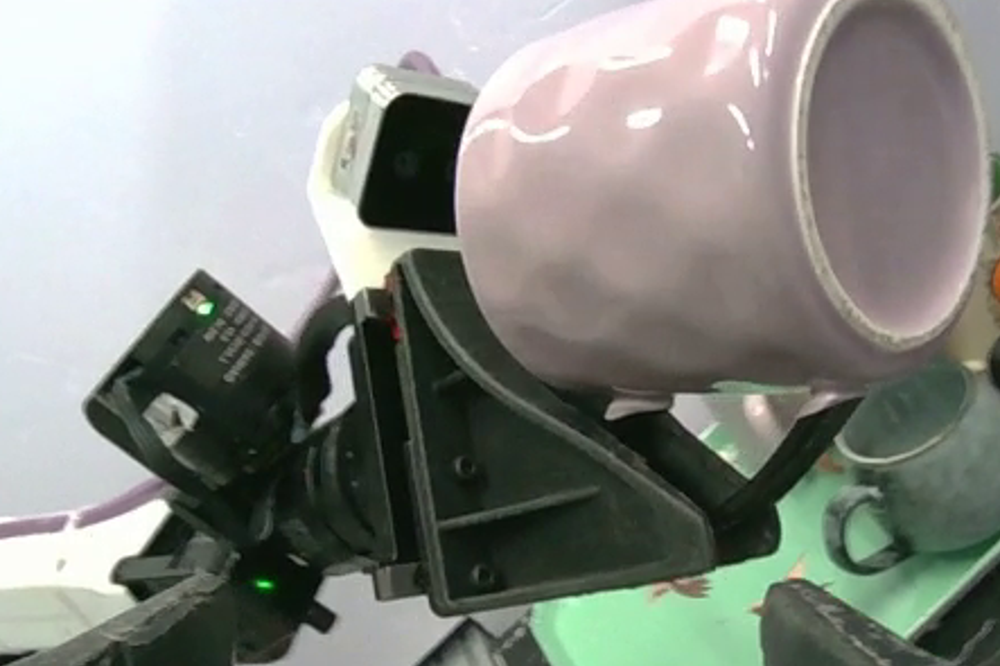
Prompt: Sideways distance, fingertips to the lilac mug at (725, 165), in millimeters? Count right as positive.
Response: 39

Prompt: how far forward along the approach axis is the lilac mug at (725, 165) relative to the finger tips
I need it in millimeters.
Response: 66

